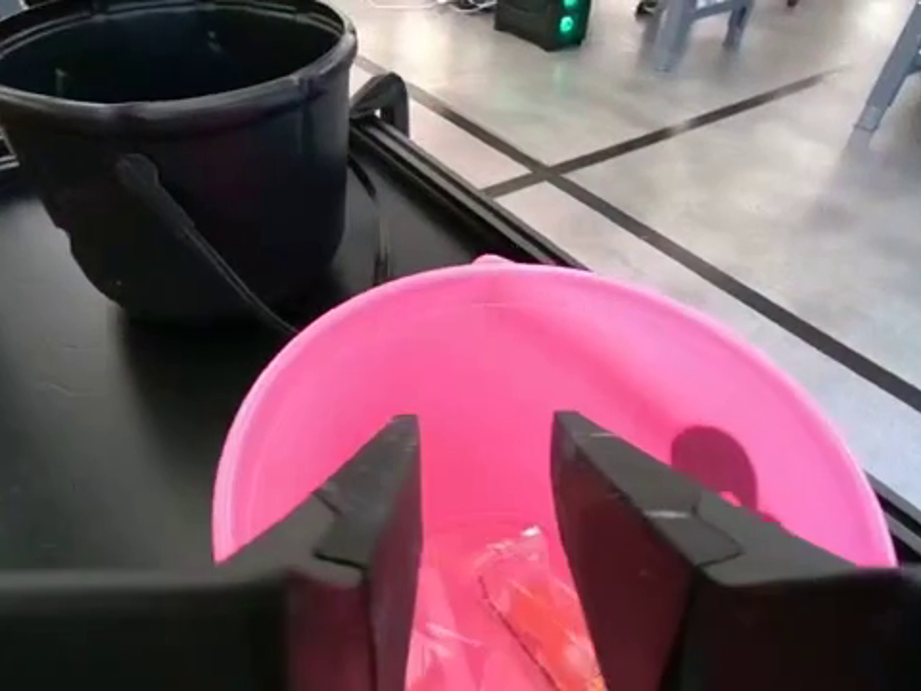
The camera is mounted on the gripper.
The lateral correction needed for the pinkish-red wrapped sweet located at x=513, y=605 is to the right.
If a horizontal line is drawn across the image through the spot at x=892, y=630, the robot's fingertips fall above it.
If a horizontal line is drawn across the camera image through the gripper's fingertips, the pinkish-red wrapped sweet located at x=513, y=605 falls below it.
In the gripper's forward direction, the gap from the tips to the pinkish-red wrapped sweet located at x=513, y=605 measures 7.8 centimetres.
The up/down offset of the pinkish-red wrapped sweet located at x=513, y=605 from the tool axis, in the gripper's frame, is 10.9 centimetres down.
